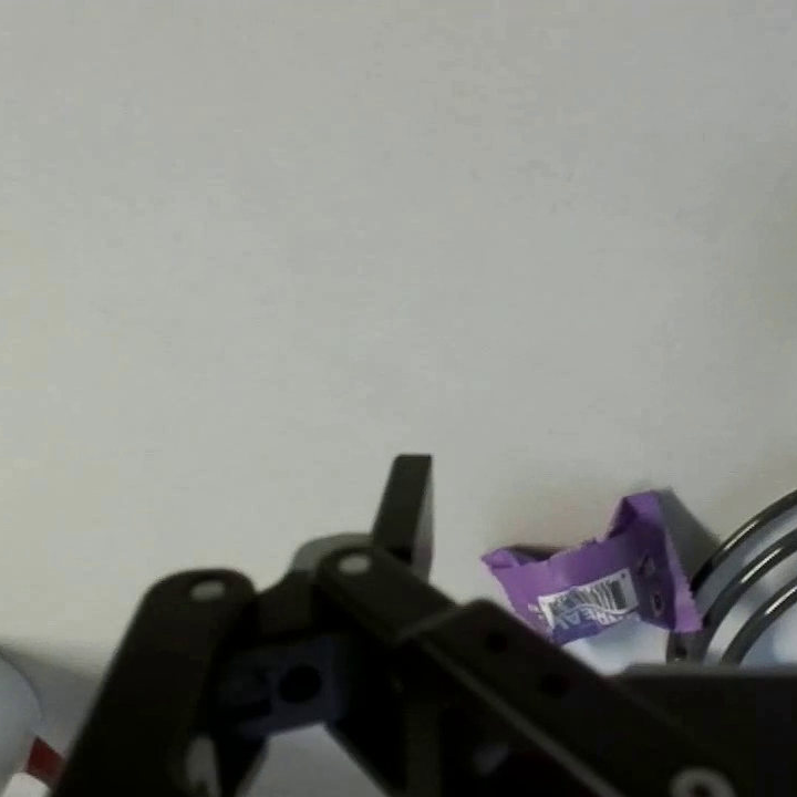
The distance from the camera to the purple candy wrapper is 26 cm.
